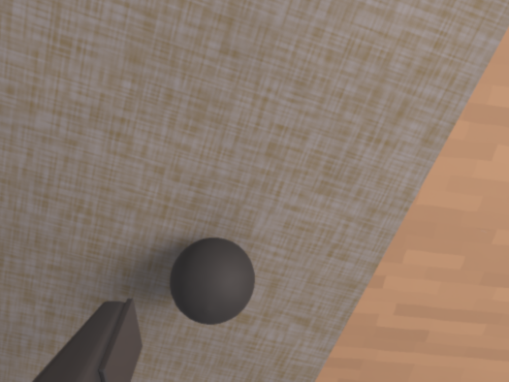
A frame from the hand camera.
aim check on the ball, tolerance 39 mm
No
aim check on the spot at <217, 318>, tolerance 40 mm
No
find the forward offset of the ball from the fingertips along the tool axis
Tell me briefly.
74 mm.
